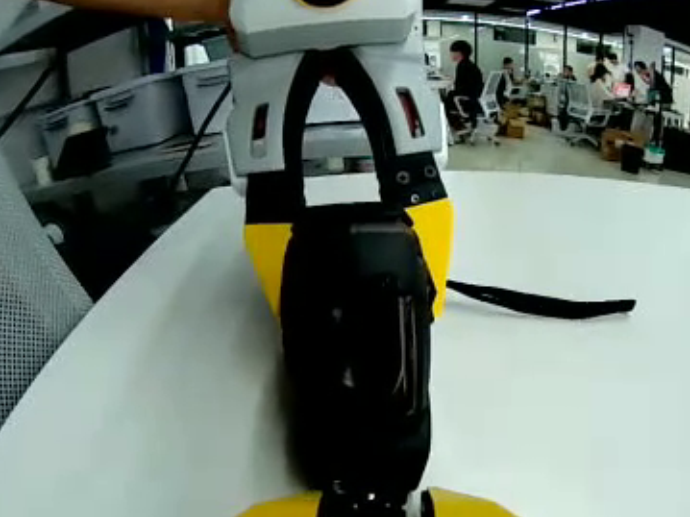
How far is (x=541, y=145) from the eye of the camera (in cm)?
416.3

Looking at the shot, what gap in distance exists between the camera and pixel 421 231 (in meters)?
0.163

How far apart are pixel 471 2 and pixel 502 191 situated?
616.3 centimetres

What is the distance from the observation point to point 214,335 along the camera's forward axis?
22.0cm

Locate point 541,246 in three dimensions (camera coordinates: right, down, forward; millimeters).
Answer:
(151, -11, 289)

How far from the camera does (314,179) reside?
1.610ft

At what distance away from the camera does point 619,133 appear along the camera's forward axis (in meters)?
3.647

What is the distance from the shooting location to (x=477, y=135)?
4.109m

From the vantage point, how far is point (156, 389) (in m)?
0.182

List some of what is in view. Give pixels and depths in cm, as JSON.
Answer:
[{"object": "end hook", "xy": [368, 508], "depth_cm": 11.0}]

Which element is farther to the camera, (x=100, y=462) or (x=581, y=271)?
(x=581, y=271)

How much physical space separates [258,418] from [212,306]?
0.344 ft

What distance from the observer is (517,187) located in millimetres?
432

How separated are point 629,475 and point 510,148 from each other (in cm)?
433.4

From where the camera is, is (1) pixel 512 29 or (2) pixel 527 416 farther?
(1) pixel 512 29

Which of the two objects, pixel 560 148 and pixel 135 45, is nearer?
pixel 135 45

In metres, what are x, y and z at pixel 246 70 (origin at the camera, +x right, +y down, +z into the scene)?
(-0.046, -0.087, 0.170)

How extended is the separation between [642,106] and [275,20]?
5130mm
